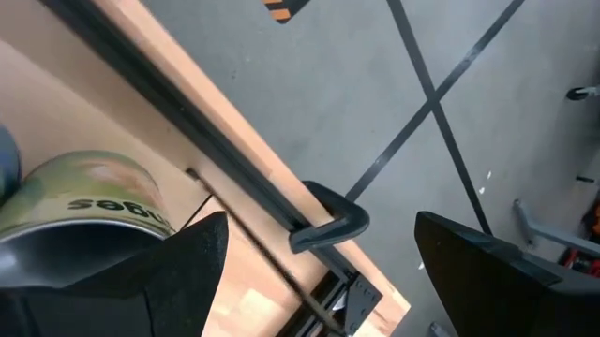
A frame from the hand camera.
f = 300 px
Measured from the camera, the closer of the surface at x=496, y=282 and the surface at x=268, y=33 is the surface at x=496, y=282.
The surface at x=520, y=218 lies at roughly 2.38 m from the camera.
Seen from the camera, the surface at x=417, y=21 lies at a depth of 1.38 m.
